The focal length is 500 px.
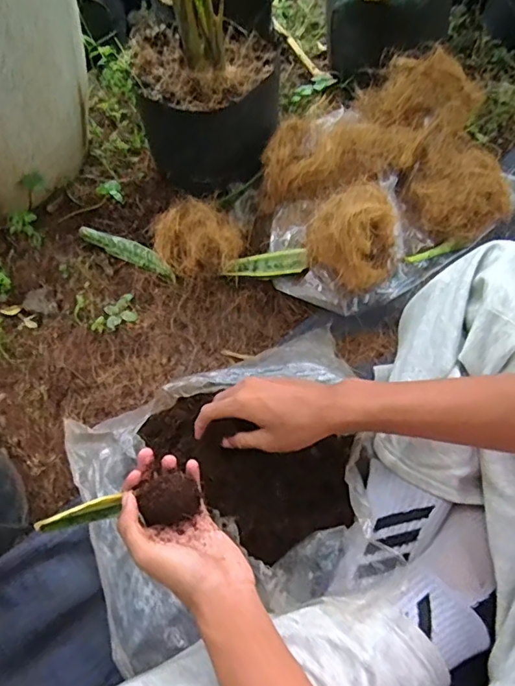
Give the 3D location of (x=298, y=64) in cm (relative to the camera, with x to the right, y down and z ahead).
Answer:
(7.7, -51.9, 93.0)

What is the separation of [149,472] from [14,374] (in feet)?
0.953

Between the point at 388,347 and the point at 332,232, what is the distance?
0.182 m

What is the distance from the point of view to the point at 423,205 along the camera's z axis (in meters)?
0.703

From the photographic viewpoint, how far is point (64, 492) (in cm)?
59.1

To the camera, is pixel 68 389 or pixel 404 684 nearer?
pixel 404 684

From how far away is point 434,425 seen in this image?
430mm

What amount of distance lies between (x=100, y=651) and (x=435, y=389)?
0.420 m

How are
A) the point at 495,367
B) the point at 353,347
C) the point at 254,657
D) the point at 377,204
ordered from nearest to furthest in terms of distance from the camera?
1. the point at 254,657
2. the point at 495,367
3. the point at 377,204
4. the point at 353,347

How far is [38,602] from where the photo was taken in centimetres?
50.6

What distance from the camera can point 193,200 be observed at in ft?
2.322

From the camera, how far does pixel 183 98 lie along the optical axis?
0.648 meters

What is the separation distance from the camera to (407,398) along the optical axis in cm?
44.0

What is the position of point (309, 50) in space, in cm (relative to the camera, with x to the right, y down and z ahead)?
(10.3, -57.8, 98.8)

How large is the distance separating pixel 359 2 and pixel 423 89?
16.8 centimetres

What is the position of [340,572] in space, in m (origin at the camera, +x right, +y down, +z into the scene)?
(0.085, 0.235, 0.512)

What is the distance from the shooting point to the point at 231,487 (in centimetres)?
57.6

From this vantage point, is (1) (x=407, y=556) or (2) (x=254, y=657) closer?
(2) (x=254, y=657)

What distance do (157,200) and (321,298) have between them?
0.337 meters

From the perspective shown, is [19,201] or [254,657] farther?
[19,201]

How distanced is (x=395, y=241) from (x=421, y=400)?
32.3 cm

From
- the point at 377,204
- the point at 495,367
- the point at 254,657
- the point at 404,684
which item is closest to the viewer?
the point at 254,657

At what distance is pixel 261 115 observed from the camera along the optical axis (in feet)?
2.290
